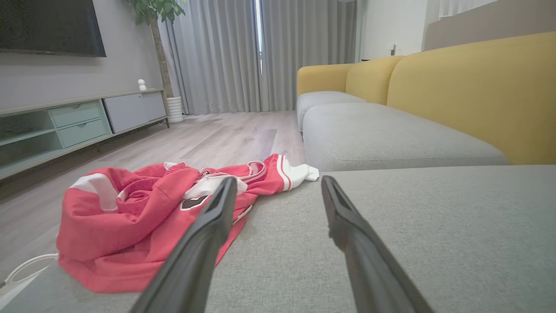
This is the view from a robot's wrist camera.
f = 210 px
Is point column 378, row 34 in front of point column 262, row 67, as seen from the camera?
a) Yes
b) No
a) Yes
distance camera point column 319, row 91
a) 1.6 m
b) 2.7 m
b) 2.7 m
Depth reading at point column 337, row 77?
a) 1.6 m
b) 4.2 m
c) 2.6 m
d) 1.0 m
c) 2.6 m
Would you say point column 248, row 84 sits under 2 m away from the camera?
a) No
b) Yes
a) No
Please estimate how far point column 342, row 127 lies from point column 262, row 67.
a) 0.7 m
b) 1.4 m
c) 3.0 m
c) 3.0 m
